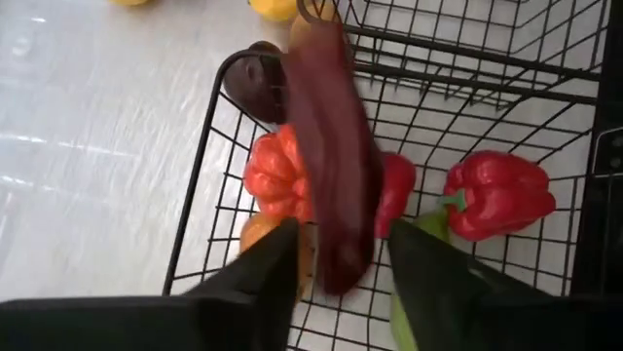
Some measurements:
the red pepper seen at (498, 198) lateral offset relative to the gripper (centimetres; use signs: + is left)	-12.9
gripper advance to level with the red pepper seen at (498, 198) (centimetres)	12.2
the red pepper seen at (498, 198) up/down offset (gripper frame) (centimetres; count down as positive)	4.0
